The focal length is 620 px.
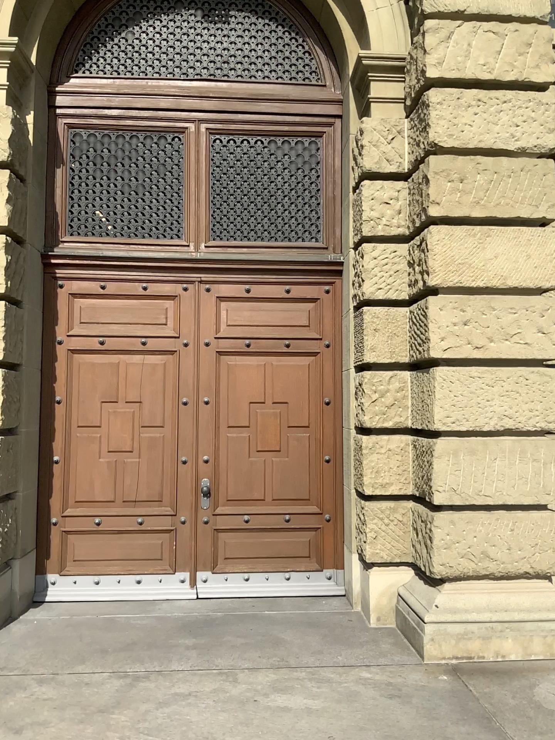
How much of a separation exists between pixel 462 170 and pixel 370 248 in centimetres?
90

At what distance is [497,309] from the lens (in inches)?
172

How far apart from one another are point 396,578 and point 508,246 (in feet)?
8.39

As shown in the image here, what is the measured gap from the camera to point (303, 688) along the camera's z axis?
359cm

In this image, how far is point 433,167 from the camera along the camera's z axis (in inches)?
177

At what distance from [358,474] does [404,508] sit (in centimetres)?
47

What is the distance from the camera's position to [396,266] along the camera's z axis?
189 inches

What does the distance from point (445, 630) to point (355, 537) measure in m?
1.12

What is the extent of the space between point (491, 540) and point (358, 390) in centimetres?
146

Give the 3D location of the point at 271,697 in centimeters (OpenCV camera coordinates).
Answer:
(-3, 188, 346)

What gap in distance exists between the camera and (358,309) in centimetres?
497

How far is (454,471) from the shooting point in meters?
4.32

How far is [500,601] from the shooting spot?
13.5 ft

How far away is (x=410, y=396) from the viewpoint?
15.1ft

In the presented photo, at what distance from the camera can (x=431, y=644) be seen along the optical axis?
4.00 m

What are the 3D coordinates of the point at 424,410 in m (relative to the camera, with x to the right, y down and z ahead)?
(1.09, 0.36, 4.53)

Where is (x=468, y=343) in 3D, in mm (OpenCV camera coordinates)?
(1362, -127, 4371)
